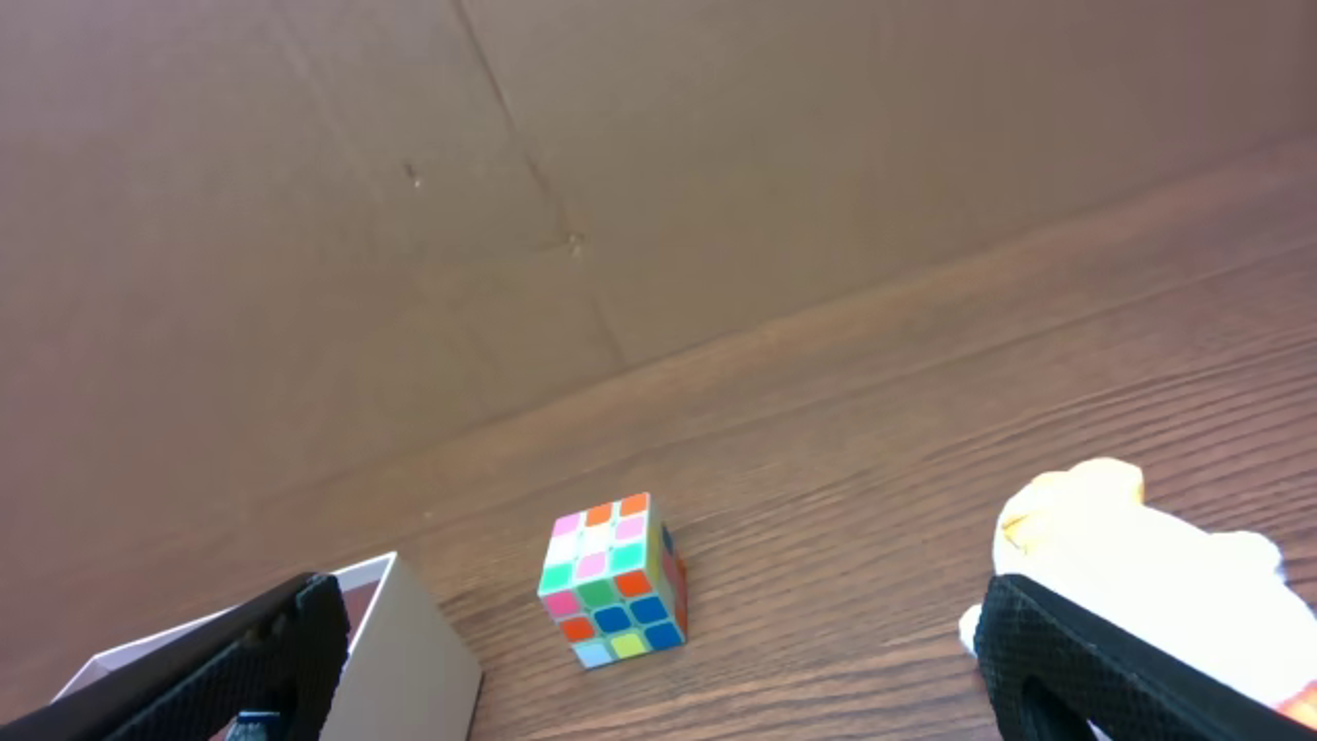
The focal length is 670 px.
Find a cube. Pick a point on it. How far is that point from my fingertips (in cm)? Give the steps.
Where the fingertips would meet: at (651, 613), depth ≈ 9.5 cm
Cube: at (614, 567), depth ≈ 31.1 cm
Forward = object depth - fingertip depth = 31.1 - 9.5 = 21.6 cm
Right of the fingertips ≈ -1.8 cm
Down from the fingertips ≈ 5.8 cm
Straight-line distance = √(forward² + right² + down²) = √(21.6² + (-1.8)² + 5.8²) = 22.4 cm
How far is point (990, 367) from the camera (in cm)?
42.8
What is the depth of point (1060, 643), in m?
0.076
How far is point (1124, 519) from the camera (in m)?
0.232
